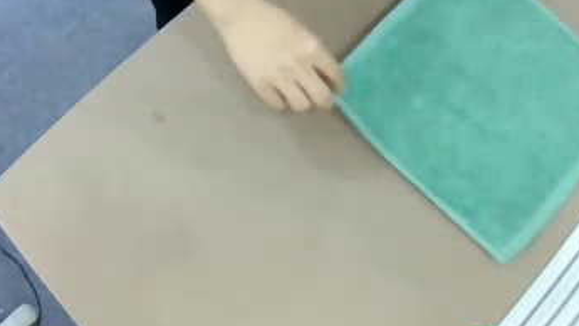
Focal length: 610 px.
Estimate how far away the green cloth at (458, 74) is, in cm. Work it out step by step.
Physical span ≈ 33.0 cm
Edges: (392, 12), (574, 184)
Apparent span = sqrt((574 - 392)^2 + (184 - 12)^2) = 250 px
Distance = focal length * physical span / apparent span = 610 * 33.0 / 250 = 80.5 cm
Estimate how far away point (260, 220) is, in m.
0.751
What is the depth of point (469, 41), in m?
0.776
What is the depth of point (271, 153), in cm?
77.7
